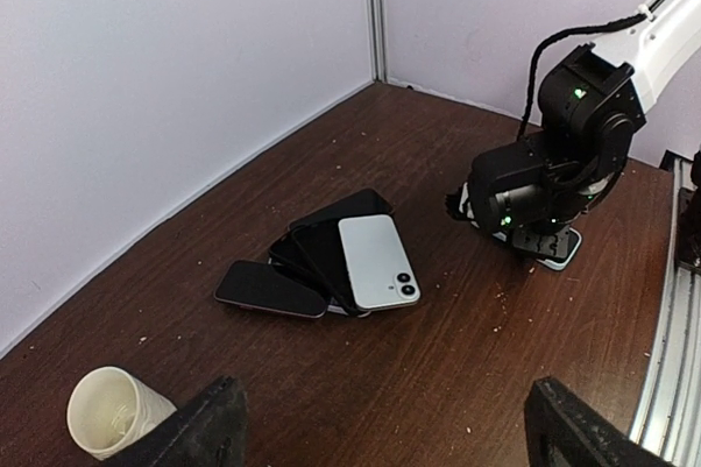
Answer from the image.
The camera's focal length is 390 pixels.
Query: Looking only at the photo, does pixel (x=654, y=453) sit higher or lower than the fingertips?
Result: lower
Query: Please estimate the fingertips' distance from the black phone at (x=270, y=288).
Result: 38.6 centimeters
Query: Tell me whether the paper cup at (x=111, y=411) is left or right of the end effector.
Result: left
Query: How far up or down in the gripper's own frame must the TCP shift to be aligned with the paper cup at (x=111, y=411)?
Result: down: 23.6 centimeters
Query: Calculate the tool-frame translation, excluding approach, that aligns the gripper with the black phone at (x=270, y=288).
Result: left: 13.9 centimeters / down: 19.6 centimeters
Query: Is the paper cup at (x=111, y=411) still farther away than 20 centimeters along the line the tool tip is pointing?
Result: nope
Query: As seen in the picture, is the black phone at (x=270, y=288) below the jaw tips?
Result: nope
